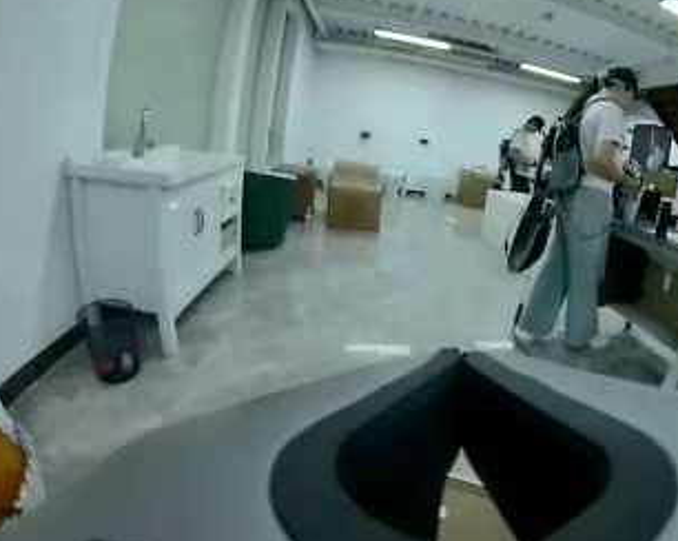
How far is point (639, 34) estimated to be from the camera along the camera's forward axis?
81.61 inches

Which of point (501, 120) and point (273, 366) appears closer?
point (273, 366)

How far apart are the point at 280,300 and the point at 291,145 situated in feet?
10.174

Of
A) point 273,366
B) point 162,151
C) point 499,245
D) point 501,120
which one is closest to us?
point 273,366

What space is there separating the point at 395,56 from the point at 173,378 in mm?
4448

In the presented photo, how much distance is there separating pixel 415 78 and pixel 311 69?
59.31 inches

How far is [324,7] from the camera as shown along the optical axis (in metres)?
3.766

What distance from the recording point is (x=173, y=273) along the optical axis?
5.120 feet

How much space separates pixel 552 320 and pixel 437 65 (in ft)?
12.879

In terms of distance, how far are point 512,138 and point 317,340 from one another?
3.319 metres

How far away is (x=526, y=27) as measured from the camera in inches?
128.48

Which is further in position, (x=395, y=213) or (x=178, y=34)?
(x=395, y=213)

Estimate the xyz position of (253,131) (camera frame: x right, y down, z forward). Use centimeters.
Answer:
(-107.0, -156.7, 387.4)

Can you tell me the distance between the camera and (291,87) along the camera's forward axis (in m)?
4.190

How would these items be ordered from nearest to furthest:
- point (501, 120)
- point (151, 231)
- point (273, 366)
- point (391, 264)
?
point (151, 231) < point (273, 366) < point (391, 264) < point (501, 120)

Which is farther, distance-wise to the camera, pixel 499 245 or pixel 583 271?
pixel 499 245

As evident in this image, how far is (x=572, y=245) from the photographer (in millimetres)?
1395

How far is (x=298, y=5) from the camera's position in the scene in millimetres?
3625

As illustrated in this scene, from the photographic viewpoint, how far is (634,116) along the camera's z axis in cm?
355.0

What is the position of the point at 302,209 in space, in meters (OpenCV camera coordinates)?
(-0.412, -0.651, 3.755)

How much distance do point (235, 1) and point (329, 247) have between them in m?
2.379

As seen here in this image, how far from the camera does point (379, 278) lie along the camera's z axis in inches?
100.30

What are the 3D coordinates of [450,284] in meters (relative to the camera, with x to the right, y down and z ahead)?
(0.822, 0.129, 2.459)
